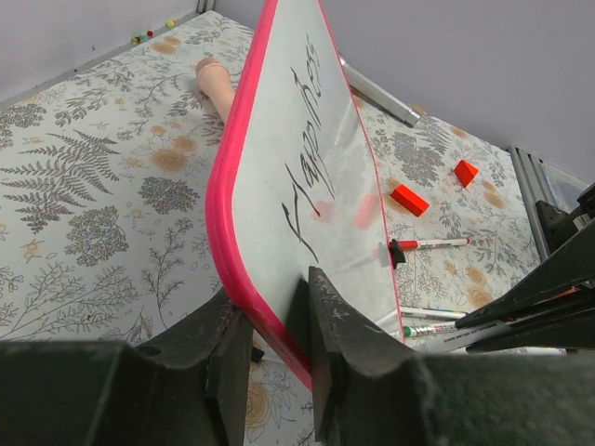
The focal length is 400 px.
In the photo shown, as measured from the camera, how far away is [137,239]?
0.372m

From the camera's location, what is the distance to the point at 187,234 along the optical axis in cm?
39.7

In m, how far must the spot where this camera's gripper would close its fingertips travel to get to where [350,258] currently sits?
0.093

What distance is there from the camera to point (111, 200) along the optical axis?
0.394m

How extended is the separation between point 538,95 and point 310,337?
894 millimetres

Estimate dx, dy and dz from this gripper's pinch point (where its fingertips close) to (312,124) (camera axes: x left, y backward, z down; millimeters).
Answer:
(-16, -87, -78)

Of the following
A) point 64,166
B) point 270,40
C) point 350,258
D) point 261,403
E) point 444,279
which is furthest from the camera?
point 444,279

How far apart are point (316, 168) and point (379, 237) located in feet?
0.452

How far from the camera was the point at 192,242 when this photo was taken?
1.290ft

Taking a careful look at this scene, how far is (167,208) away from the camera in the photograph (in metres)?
0.413

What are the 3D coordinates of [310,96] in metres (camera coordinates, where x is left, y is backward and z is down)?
(-0.008, -0.248, -0.078)

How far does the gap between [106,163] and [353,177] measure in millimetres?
276

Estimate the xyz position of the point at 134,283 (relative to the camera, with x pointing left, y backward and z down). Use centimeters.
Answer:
(14.1, -33.9, 5.3)

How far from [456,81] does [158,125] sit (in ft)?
2.057

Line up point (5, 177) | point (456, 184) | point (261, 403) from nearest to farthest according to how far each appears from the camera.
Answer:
point (261, 403)
point (5, 177)
point (456, 184)

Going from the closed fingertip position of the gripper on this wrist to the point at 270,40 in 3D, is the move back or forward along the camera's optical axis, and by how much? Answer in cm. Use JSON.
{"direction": "forward", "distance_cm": 4.2}

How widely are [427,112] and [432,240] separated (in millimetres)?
458

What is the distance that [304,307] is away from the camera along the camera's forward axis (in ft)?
0.441

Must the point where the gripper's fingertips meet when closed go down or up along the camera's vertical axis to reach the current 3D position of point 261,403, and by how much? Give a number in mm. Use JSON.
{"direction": "down", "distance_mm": 120}

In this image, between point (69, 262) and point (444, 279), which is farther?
point (444, 279)

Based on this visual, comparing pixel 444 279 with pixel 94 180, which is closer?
pixel 94 180

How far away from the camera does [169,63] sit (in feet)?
2.050

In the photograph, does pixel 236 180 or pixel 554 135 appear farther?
pixel 554 135

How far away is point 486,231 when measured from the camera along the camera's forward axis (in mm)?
606

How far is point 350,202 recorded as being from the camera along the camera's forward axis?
10.81 inches

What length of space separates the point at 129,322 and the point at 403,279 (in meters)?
0.301

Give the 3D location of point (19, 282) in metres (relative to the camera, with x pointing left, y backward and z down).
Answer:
(0.219, -0.304, 0.046)
